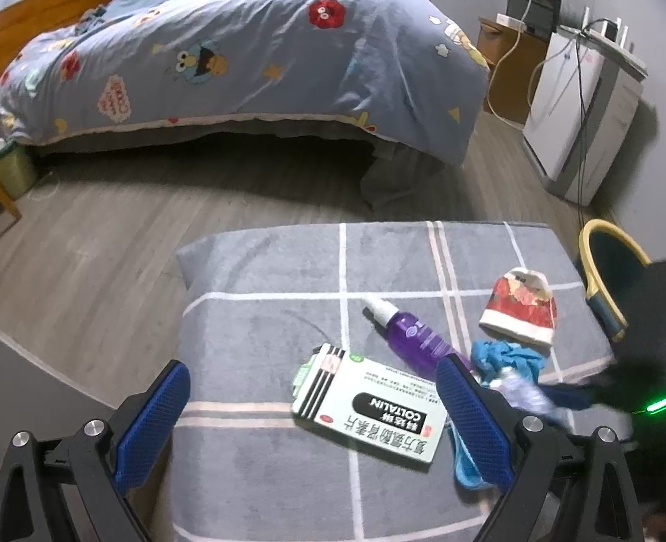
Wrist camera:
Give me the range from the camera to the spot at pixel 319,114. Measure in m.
About 0.609 metres

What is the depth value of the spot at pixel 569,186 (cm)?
About 83.0 centimetres

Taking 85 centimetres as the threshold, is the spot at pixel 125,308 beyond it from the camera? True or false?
False

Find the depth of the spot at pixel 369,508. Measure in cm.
About 19.5 centimetres

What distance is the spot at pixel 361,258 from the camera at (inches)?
About 13.9 inches

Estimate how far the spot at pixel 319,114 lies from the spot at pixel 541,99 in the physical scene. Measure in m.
About 0.956 metres

